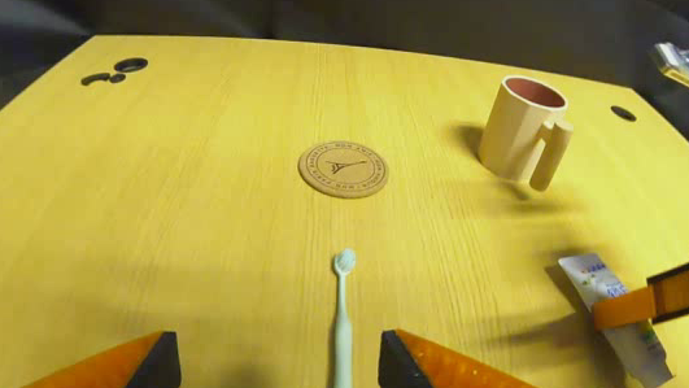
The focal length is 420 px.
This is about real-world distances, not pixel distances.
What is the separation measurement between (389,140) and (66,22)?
59.3 centimetres

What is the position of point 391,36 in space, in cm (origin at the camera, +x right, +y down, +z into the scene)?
(8.6, -29.5, 65.0)

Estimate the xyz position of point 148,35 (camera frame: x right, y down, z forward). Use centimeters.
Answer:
(-33.3, -30.8, 60.9)

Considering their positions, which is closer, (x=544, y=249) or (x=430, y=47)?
(x=544, y=249)

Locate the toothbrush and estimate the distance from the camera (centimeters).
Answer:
(341,354), 25.0 centimeters

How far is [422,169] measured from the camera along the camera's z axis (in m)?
0.427

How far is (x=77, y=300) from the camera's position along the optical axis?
24.4 centimetres

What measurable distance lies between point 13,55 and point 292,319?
26.83 inches

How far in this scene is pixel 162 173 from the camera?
365 millimetres

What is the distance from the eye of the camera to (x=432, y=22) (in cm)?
63.0

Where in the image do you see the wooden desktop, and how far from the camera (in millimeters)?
[75, 225], 296 millimeters

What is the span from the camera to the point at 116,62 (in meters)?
0.530

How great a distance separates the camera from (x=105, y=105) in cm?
43.9

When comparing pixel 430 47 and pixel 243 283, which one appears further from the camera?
pixel 430 47

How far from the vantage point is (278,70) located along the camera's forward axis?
569 mm

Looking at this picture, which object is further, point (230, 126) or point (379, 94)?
point (379, 94)

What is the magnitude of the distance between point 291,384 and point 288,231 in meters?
0.144

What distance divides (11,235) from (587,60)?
36.08 inches

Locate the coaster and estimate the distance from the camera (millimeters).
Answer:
[343,169], 409 millimeters

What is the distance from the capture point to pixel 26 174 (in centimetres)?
32.5
